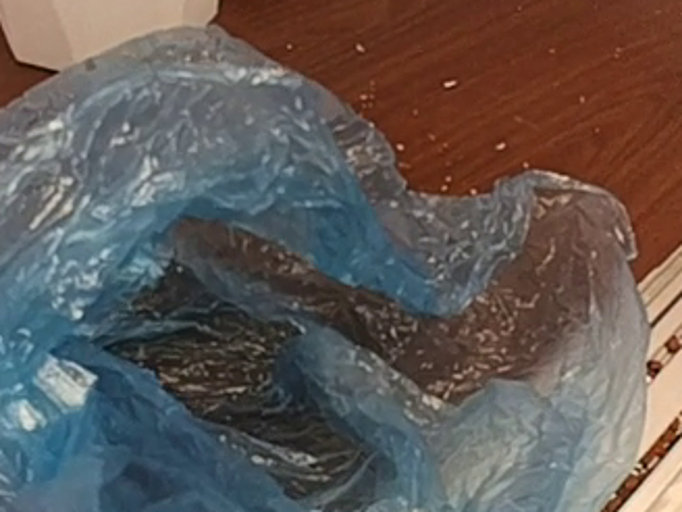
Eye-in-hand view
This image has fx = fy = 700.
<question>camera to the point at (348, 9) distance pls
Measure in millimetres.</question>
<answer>505 mm</answer>
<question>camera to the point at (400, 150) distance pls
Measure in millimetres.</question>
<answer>406 mm</answer>
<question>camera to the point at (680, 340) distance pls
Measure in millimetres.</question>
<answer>338 mm</answer>
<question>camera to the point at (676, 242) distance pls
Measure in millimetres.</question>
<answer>380 mm</answer>
